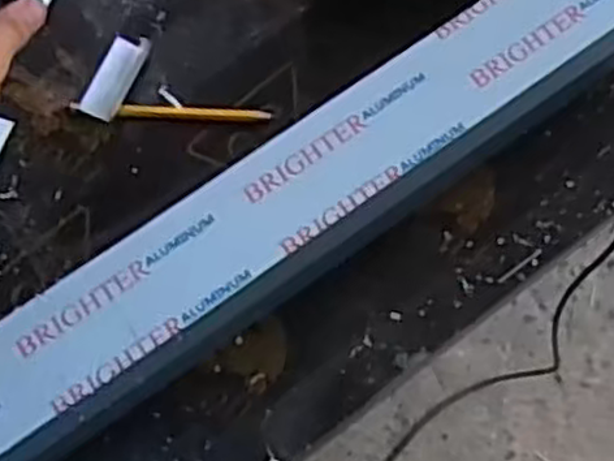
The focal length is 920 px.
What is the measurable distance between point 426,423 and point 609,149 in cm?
79.2

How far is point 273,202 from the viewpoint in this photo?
537 mm

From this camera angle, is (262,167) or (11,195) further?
(11,195)

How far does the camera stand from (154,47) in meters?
0.647

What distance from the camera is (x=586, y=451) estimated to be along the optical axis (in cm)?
128.4

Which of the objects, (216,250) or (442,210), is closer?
(216,250)

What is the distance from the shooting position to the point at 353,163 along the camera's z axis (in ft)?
1.770

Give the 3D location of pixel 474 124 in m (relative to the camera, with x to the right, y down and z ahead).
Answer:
(0.100, -0.063, 0.540)

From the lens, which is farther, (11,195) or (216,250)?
(11,195)

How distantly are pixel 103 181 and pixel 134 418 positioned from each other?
0.509 feet

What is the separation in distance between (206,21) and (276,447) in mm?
292

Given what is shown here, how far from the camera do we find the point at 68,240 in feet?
2.026

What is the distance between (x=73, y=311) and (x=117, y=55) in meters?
0.187

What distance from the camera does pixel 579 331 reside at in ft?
4.344

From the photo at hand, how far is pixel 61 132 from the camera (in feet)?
2.083

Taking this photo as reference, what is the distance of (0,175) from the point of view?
63.3 cm

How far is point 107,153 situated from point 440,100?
23.1 cm

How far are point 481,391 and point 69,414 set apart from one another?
0.888m

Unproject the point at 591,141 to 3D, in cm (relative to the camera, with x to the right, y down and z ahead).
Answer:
(19.0, -5.9, 60.1)

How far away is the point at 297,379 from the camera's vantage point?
585 mm

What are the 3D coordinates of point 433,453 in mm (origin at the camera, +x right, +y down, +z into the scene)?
(178, 309, 1308)
